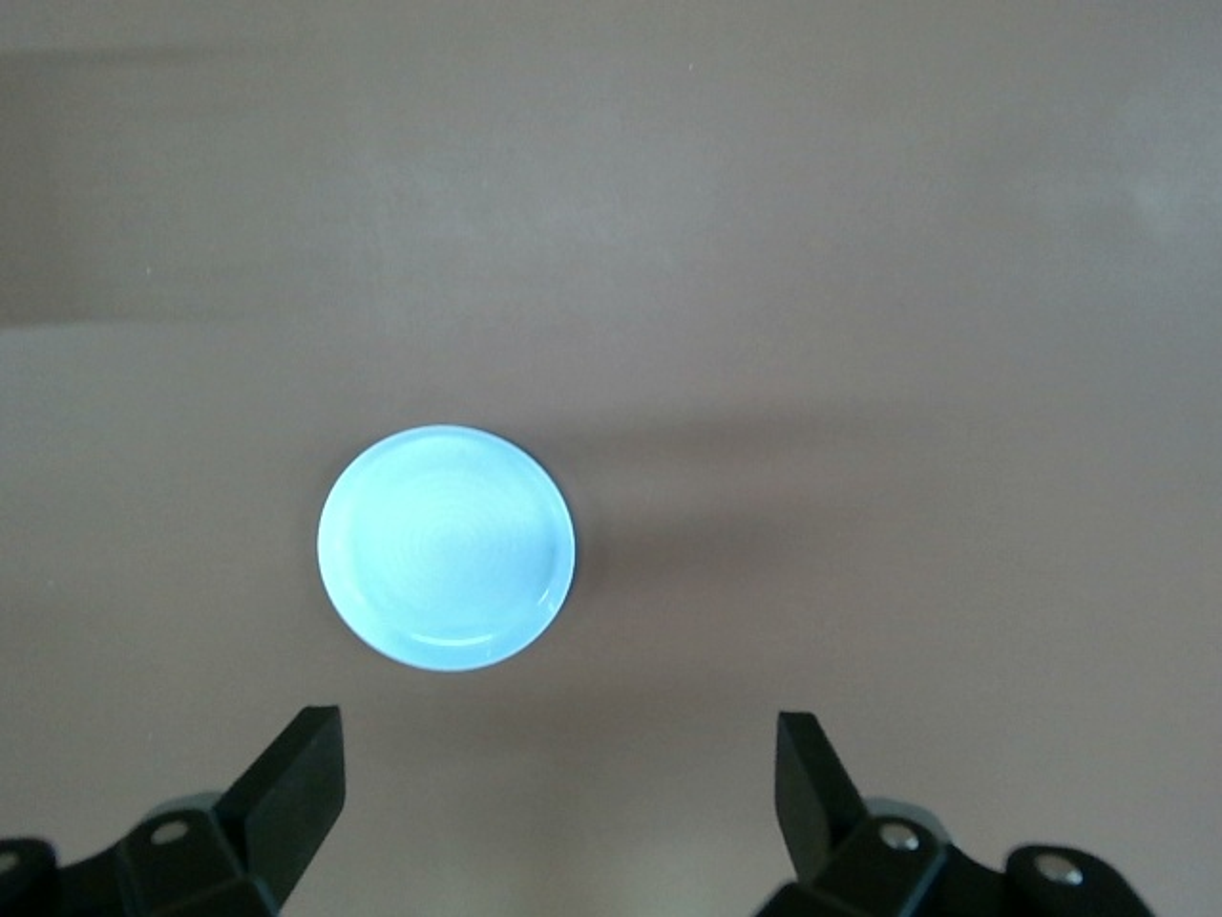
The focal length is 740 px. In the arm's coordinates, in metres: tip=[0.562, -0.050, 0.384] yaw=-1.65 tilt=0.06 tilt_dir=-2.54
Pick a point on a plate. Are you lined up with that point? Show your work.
Plate: at (447, 543)
Going straight down, the gripper lands at: (575, 457)
Offset right in the image ≈ -0.097 m
Offset up in the image ≈ -0.062 m
Image right, in the arm's axes = (cos(yaw), sin(yaw)) = (cos(-1.65), sin(-1.65)) = (-0.079, -0.997)
Image up, in the arm's axes = (-sin(yaw), cos(yaw)) = (0.997, -0.079)
Move = offset right × image right + offset up × image up = -0.097 × (-0.079, -0.997) + (-0.062) × (0.997, -0.079) = (-0.054, 0.102) m
Target = tip + move = (0.562, -0.050) + (-0.054, 0.102) = (0.508, 0.052) m
Length of the move = √((-0.054)² + 0.102²) = 0.115 m
Lined up (within 0.02 m)? 0.115 ≥ 0.02, so no
